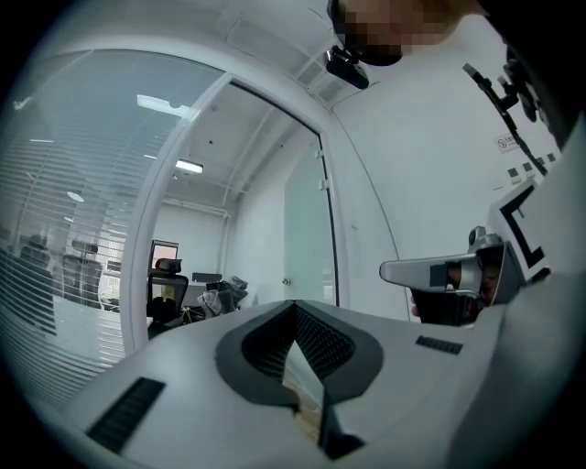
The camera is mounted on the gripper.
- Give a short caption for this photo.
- Fisheye gripper view of a glass-walled room
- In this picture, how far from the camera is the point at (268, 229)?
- 7.4 feet from the camera.
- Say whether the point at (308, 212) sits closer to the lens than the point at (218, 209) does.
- yes
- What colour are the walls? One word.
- White
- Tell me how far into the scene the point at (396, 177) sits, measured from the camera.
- Roughly 2.8 feet from the viewpoint.
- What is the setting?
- It is an indoor office with glass partitions.
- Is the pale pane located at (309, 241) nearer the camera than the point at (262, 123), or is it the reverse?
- Looks like the pale pane located at (309, 241).
